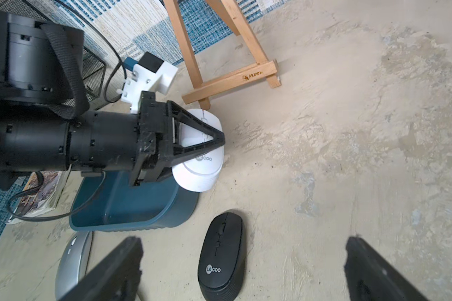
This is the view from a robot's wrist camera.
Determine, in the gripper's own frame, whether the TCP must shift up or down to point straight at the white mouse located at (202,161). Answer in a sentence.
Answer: For pointing at the white mouse located at (202,161), the required vertical shift in the end effector's frame is down.
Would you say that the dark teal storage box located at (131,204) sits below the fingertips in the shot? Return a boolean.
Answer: False.
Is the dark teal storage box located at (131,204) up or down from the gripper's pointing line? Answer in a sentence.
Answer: To aim directly at the dark teal storage box located at (131,204), the end effector must shift, in its own frame, down.
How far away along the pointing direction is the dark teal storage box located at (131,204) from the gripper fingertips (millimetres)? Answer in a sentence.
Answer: The axial distance from the jaws to the dark teal storage box located at (131,204) is 272 millimetres.
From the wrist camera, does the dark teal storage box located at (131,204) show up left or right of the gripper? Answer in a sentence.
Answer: The dark teal storage box located at (131,204) is positioned to the gripper's left.
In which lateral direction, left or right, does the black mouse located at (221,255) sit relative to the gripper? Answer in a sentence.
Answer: The black mouse located at (221,255) lies to the gripper's left.
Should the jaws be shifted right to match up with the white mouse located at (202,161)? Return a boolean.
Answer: false
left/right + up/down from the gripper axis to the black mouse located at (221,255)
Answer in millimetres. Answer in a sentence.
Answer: The in-plane displacement from the gripper axis to the black mouse located at (221,255) amounts to 28 millimetres to the left and 189 millimetres down.
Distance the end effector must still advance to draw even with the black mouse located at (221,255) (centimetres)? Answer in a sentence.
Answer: Depth-wise, along the approach, the black mouse located at (221,255) lies in front of the fingers by 13.1 centimetres.
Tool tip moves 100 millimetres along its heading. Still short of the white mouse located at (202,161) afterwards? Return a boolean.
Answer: true
